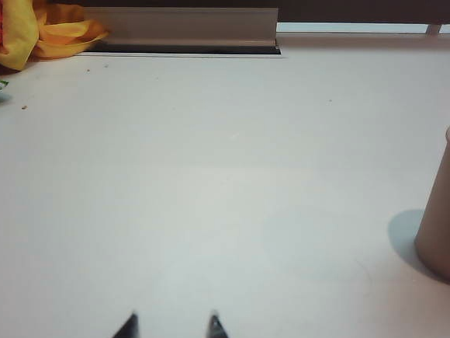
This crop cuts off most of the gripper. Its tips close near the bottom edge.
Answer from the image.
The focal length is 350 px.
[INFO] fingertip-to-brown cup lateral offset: 6.4 inches right
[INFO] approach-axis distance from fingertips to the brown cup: 5.3 inches
